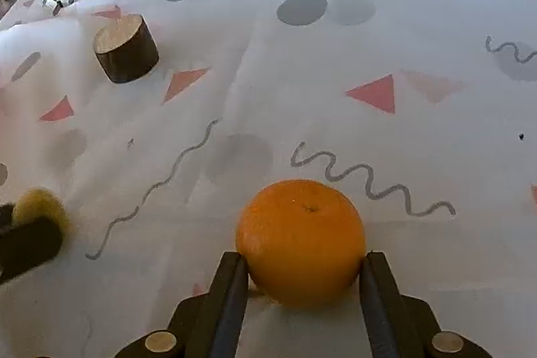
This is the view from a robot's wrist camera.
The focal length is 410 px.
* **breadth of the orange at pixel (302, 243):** 4 centimeters
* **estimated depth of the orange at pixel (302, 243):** 11 centimeters
